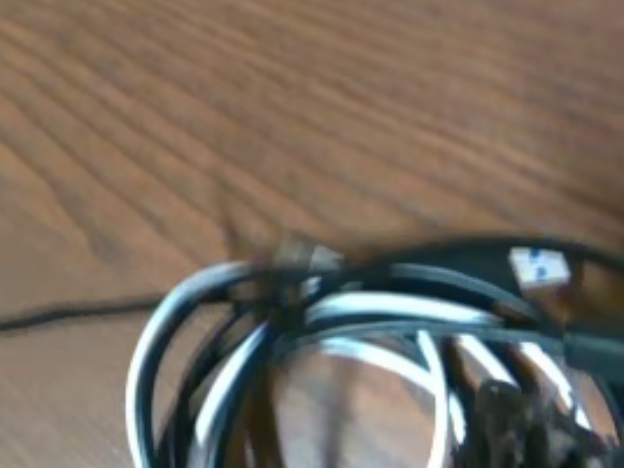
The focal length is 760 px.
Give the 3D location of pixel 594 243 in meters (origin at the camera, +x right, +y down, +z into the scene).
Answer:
(0.073, 0.002, 0.223)

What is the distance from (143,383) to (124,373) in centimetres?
1.2

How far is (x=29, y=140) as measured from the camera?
0.301m

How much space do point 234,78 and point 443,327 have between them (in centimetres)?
11.5

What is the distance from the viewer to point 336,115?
257 millimetres

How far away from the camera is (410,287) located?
22.7cm

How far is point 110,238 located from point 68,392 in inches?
2.30

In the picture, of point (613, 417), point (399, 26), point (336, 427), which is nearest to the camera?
point (613, 417)

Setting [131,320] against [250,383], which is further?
[131,320]

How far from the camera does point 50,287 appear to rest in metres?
0.280

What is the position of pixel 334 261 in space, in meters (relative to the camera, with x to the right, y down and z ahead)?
(0.006, 0.008, 0.245)

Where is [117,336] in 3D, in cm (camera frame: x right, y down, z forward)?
(-6.9, 3.7, 26.5)

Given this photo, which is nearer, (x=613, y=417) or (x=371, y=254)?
(x=613, y=417)

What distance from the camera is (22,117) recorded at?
12.02 inches

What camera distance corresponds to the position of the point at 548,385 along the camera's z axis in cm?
21.8

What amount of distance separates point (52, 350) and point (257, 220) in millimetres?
93

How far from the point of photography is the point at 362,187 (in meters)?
0.248

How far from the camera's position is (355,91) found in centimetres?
25.6

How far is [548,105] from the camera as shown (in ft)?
0.772

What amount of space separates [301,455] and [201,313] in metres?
0.056

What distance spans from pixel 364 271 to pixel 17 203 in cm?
15.0

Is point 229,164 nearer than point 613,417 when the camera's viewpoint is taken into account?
No

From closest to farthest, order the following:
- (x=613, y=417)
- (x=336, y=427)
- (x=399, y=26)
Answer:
(x=613, y=417)
(x=336, y=427)
(x=399, y=26)
